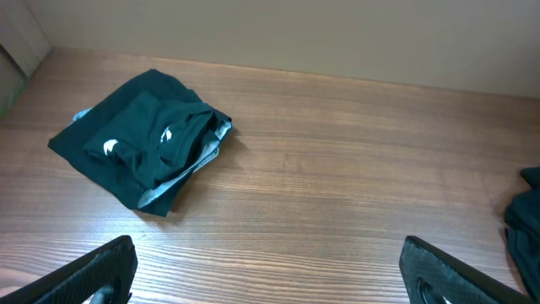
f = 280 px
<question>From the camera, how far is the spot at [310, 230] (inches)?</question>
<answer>21 in</answer>
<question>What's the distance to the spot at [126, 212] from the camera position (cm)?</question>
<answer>51 cm</answer>
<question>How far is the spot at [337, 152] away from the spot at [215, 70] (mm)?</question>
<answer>391 mm</answer>
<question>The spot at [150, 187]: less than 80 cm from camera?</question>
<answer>Yes</answer>
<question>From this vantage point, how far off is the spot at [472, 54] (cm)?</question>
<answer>70 cm</answer>
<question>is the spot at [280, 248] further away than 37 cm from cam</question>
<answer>Yes</answer>
